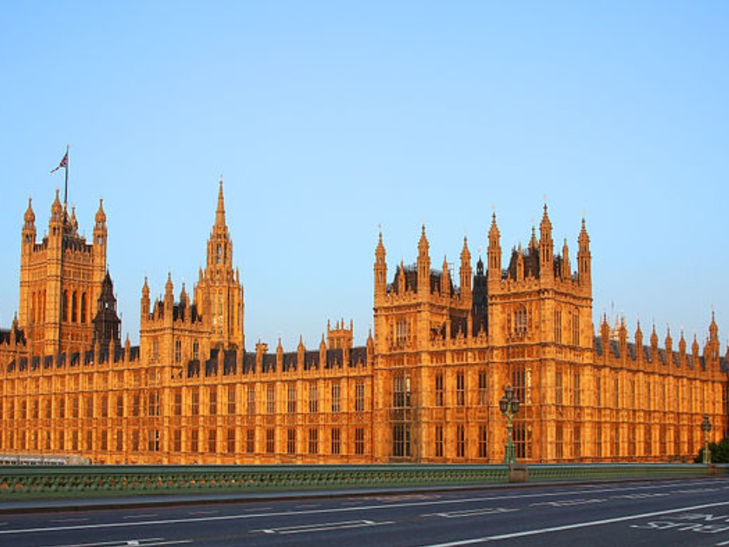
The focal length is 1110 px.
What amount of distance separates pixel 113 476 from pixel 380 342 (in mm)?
45861

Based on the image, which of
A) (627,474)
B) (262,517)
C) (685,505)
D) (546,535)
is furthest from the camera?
(627,474)

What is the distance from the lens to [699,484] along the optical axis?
2058 inches

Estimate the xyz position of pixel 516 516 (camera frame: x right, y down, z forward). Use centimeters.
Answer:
(390, 621, 2848)

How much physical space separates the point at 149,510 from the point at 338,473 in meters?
12.8

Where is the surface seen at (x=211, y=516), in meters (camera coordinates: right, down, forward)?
(-3.89, 6.16, 28.27)

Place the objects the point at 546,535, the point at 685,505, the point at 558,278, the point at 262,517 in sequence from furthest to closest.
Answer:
the point at 558,278 > the point at 685,505 > the point at 262,517 > the point at 546,535

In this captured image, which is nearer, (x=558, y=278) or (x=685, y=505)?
(x=685, y=505)

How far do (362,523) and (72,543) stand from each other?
766 centimetres

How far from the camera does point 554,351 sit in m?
69.8

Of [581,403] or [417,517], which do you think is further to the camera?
[581,403]

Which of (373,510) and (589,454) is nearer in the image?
(373,510)

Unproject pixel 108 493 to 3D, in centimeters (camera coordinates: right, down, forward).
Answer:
(-779, 671, 3397)

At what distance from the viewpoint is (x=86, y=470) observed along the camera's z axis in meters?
33.8

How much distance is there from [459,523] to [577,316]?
1908 inches

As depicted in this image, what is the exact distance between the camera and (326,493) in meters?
37.2

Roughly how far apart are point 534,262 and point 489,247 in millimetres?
3374

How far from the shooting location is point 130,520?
1038 inches

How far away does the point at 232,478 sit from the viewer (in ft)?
124

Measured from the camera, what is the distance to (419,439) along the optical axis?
7555 cm

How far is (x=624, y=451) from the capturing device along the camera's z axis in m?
78.4

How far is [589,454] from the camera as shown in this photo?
7288cm

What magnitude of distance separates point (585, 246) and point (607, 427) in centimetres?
1259
